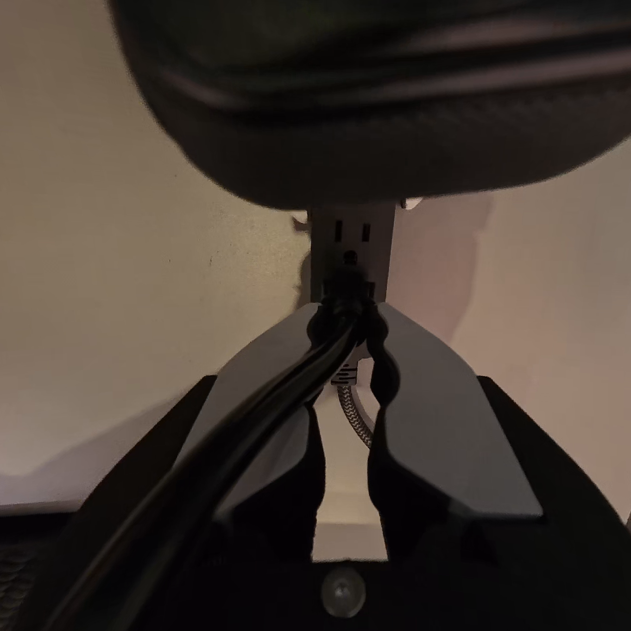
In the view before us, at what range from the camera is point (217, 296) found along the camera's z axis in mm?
218

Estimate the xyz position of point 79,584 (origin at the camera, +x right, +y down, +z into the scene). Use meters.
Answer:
(-0.034, 0.040, 0.056)

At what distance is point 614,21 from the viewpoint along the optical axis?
0.03m

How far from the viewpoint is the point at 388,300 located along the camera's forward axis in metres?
0.21

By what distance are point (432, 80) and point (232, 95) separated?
0.01m

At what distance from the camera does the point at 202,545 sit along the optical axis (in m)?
0.06

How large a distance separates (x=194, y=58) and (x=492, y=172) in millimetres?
28

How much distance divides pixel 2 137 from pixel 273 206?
21.4 cm

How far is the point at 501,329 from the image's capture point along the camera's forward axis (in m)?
0.21

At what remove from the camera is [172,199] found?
0.651 feet

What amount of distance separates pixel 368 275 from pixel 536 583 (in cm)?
14.5

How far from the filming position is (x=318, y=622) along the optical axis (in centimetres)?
4.6

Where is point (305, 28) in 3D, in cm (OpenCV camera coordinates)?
(0.0, -2.0, 2.7)

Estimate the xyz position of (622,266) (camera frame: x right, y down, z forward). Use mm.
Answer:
(173, -27, 194)

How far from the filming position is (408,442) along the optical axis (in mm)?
74

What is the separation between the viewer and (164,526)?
0.06 meters
